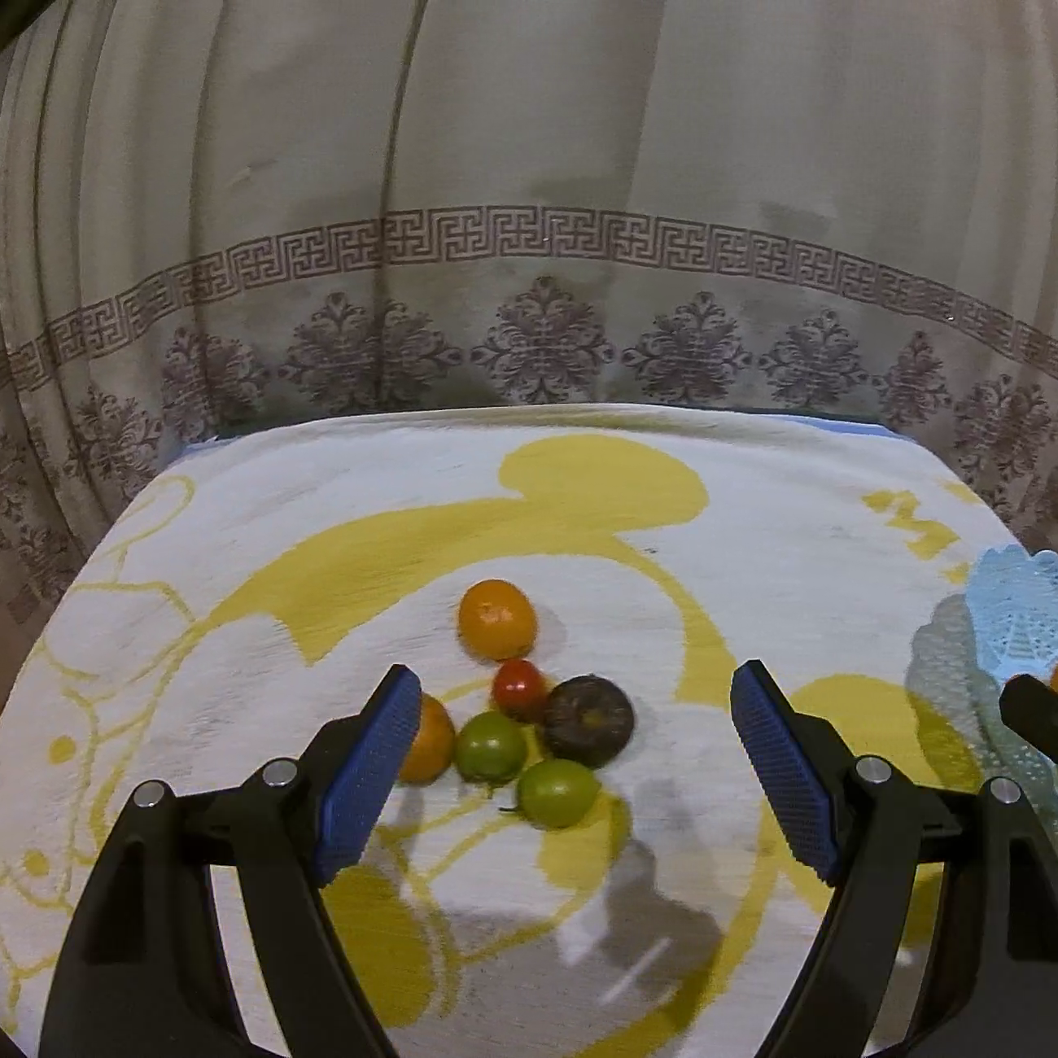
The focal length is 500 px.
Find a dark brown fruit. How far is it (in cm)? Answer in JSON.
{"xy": [588, 725], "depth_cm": 19.5}
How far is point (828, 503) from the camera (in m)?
0.350
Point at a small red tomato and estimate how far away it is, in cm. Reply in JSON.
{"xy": [520, 692], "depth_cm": 20.9}
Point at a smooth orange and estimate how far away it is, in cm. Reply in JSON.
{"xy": [497, 618], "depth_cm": 23.3}
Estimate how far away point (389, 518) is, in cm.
30.9
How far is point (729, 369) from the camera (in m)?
0.500
